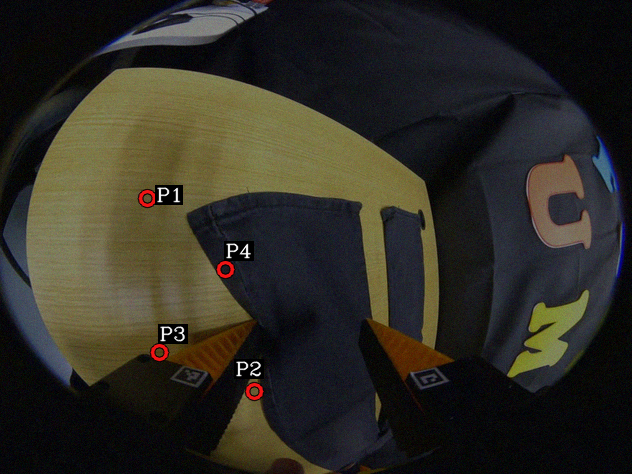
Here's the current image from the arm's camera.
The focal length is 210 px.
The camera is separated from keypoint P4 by 5.2 inches.
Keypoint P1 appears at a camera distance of 3.9 inches.
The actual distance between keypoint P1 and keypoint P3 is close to 4.4 inches.
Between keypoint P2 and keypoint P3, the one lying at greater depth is keypoint P2.
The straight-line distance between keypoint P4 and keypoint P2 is 4.7 inches.
